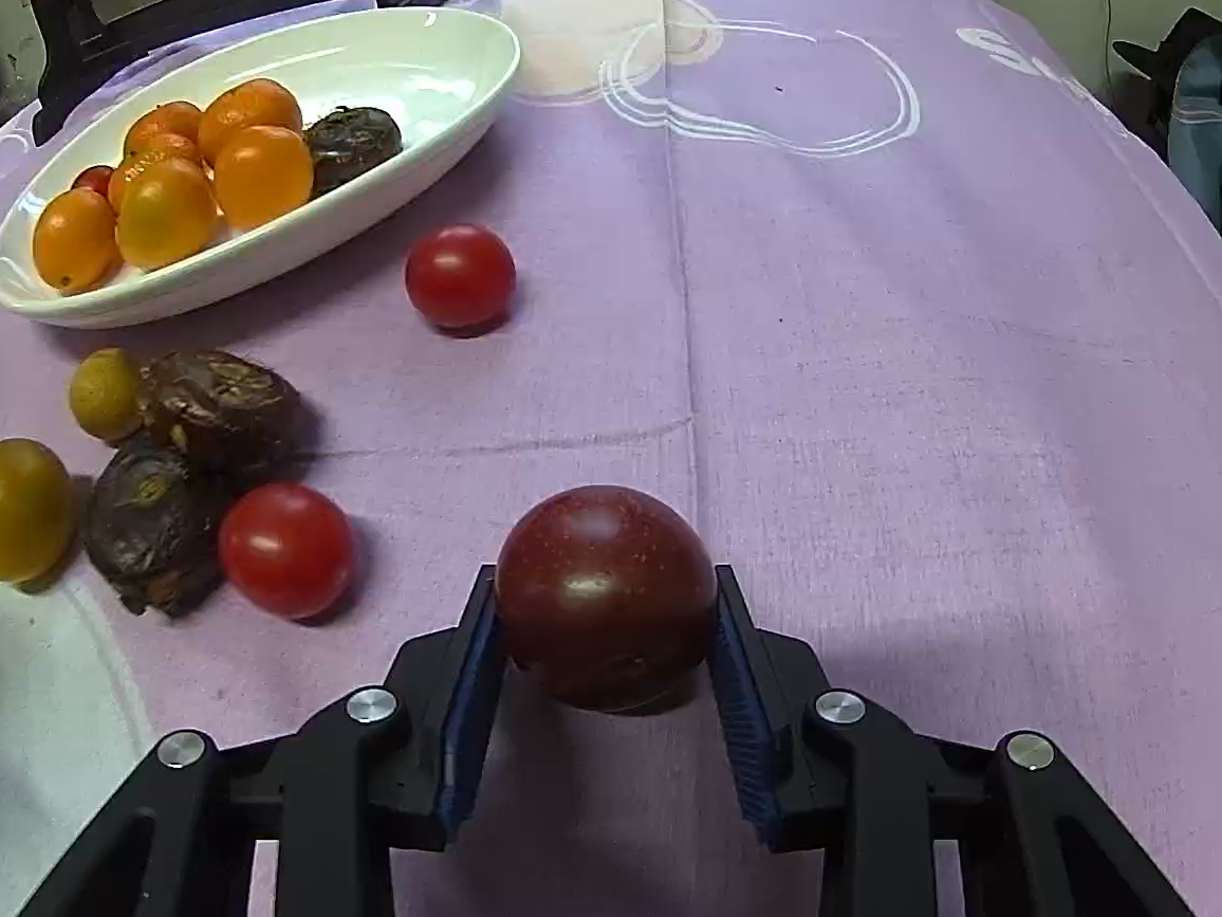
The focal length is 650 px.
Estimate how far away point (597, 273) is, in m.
0.19
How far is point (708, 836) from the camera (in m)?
0.10
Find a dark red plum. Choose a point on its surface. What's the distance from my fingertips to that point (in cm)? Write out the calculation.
Where the fingertips would meet: at (613, 599), depth ≈ 12.9 cm
Dark red plum: at (606, 592), depth ≈ 9.5 cm
Forward = object depth - fingertip depth = 9.5 - 12.9 = -3.4 cm
Right of the fingertips ≈ -0.1 cm
Down from the fingertips ≈ -1.1 cm
Total distance = sqrt(forward^2 + right^2 + down^2) = sqrt((-3.4)^2 + (-0.1)^2 + (-1.1)^2) = 3.6 cm
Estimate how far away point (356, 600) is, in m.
0.13
